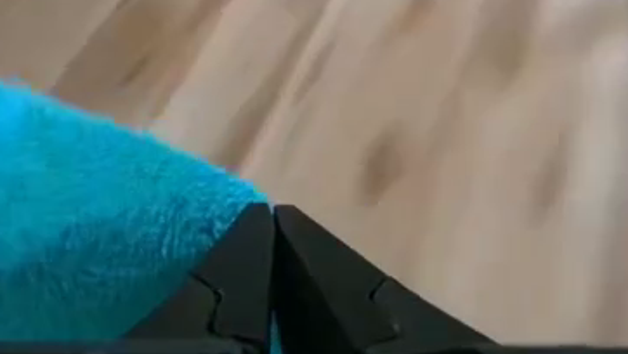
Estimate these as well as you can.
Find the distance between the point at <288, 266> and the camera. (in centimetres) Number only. 8.5
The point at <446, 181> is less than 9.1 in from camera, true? nope
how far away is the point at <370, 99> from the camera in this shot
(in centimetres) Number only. 30.8
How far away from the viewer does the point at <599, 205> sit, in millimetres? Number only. 379
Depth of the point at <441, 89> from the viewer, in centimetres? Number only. 33.7
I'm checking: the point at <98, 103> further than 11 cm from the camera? yep
